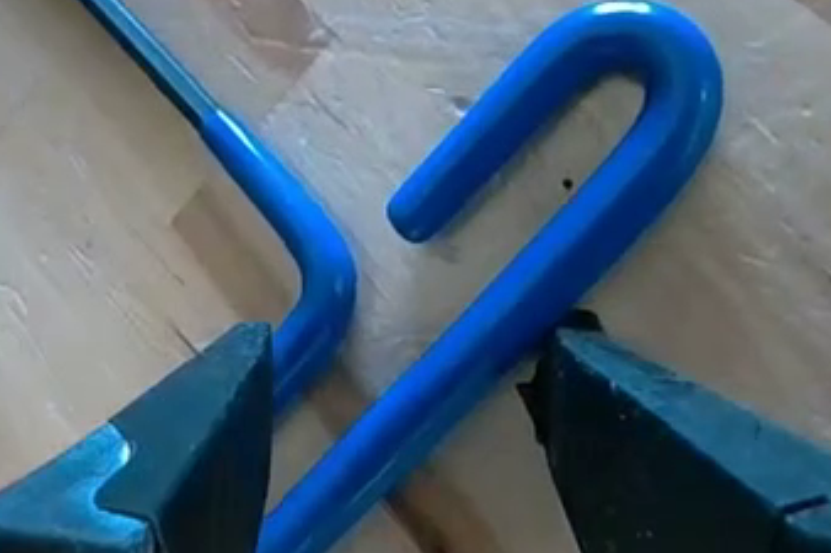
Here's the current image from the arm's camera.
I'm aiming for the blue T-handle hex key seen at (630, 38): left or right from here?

right

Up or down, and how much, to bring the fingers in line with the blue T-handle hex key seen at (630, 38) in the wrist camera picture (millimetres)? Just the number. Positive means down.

-42

